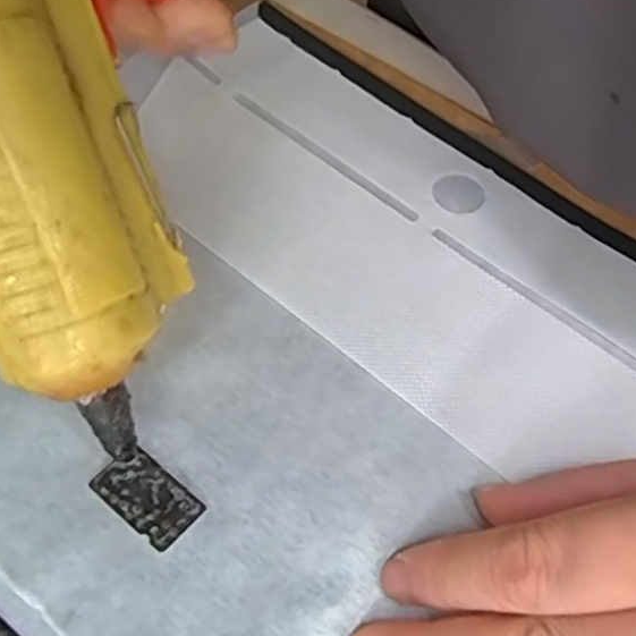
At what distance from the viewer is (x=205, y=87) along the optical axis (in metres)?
0.277

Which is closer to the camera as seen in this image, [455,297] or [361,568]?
[361,568]

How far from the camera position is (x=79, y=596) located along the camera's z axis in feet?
0.625

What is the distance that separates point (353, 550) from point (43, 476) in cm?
8.6

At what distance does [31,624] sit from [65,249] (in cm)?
9.4

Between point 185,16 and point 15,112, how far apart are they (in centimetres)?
7.7

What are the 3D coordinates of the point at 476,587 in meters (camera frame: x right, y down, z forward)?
(0.036, 0.060, 0.156)

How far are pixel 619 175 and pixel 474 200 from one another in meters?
0.056

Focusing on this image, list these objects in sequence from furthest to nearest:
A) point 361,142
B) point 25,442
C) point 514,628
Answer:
1. point 361,142
2. point 25,442
3. point 514,628

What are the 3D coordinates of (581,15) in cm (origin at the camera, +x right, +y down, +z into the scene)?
(7.3, -8.2, 19.6)

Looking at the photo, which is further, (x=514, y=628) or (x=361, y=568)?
(x=361, y=568)

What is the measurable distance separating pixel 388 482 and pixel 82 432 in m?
0.086

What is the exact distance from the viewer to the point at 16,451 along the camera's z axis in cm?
20.9

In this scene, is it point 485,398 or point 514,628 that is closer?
point 514,628

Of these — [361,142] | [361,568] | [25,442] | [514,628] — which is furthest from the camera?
[361,142]

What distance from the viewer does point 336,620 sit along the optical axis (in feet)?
0.607

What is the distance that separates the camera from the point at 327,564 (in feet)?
0.624

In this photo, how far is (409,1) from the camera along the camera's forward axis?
0.245 metres

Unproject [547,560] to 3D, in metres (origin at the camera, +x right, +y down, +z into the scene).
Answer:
(0.048, 0.051, 0.146)

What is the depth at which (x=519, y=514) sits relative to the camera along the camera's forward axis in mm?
180

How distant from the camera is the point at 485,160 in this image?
10.26 inches

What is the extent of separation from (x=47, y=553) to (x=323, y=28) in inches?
8.50

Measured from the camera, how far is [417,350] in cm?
21.9
